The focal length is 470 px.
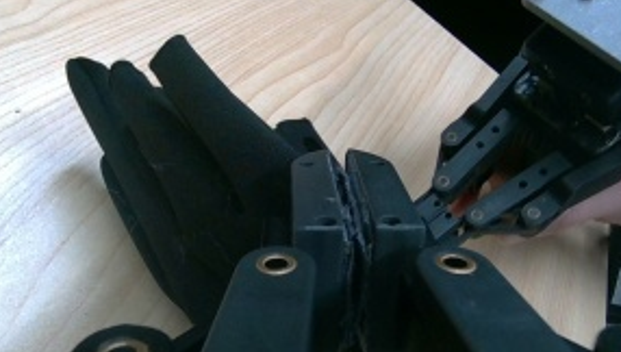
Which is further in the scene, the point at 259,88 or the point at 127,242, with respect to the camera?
the point at 259,88

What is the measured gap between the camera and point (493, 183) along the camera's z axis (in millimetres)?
234

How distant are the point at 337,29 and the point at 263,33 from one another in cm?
7.1

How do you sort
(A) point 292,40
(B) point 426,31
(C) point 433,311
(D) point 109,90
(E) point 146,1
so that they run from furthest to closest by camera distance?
(B) point 426,31
(A) point 292,40
(E) point 146,1
(D) point 109,90
(C) point 433,311

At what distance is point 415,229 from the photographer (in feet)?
0.276

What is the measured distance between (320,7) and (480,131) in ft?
0.629

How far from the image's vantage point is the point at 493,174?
0.234 meters

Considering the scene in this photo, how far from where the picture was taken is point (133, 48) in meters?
0.239

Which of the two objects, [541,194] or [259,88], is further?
[259,88]

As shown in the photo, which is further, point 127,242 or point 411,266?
point 127,242

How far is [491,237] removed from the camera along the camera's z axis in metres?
0.283

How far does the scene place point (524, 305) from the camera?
0.065 m

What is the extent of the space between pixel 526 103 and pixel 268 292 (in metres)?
0.178

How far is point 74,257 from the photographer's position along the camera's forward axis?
0.165 metres

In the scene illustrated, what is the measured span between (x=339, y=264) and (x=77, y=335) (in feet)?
0.364

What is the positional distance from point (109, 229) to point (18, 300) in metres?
0.039

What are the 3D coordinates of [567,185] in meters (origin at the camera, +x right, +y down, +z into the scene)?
(0.105, 0.004, 0.192)

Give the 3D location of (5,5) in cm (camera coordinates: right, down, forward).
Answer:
(-14.0, -7.8, 21.8)

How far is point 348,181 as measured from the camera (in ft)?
0.353

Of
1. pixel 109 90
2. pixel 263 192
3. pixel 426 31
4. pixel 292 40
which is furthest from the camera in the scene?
pixel 426 31

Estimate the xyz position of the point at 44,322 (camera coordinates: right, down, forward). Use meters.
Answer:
(-0.086, 0.047, 0.148)

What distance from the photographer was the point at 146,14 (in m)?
0.260
